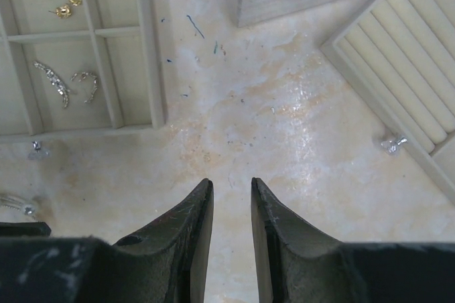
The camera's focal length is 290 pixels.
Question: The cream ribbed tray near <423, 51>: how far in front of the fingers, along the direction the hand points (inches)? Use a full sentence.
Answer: The remaining forward travel before the fingers are even with the cream ribbed tray near <423, 51> is 5.7 inches.

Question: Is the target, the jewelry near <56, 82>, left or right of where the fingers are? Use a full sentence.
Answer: To center on the jewelry near <56, 82>, the arm must translate left.

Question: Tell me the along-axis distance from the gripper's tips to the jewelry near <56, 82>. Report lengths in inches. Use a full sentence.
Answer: Ignoring sideways offset, the jewelry near <56, 82> is ahead of the fingertips along the approach axis by 5.2 inches.

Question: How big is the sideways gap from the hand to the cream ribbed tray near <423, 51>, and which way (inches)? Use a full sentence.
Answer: Compared with the fingertips, the cream ribbed tray near <423, 51> sits off to the side by 6.6 inches to the right.

